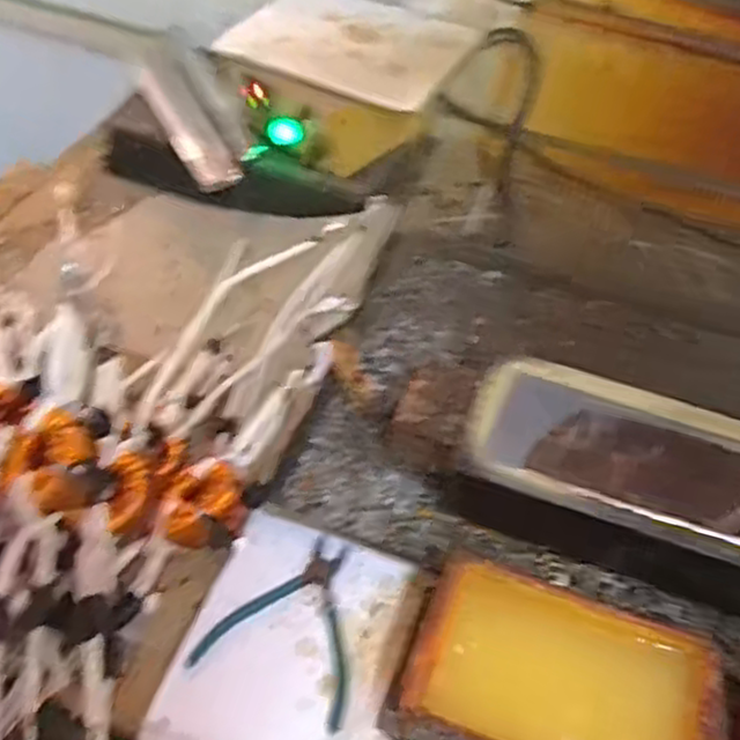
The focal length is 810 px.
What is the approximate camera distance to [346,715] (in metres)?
0.585

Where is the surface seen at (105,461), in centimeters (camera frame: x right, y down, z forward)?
(-20.8, 7.3, 63.6)

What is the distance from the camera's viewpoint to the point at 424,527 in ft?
2.263

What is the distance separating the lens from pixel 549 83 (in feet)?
3.308

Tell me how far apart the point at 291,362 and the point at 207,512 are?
19.4 centimetres

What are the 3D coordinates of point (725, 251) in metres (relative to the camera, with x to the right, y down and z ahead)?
(0.432, -0.143, 0.977)

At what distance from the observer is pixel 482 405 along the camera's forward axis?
0.666 m

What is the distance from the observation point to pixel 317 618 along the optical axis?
2.078ft

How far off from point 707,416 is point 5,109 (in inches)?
51.51

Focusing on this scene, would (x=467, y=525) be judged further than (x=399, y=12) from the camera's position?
No

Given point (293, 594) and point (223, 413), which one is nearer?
point (293, 594)

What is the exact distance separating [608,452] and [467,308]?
0.856 feet

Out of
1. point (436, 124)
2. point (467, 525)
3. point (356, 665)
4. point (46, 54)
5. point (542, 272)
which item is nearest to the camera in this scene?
point (356, 665)

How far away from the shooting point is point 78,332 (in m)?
0.657

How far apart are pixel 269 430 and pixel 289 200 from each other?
375 millimetres

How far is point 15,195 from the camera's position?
3.303 feet

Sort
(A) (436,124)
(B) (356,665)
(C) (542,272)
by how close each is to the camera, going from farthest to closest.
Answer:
(A) (436,124) → (C) (542,272) → (B) (356,665)

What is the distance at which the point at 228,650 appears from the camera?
0.611 meters

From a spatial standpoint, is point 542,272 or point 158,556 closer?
point 158,556

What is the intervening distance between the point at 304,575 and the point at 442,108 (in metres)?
0.679

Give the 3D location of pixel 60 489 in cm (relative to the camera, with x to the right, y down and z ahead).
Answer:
(-22.9, 8.9, 60.0)

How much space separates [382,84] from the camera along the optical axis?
0.919m

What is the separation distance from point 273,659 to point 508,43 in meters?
0.758
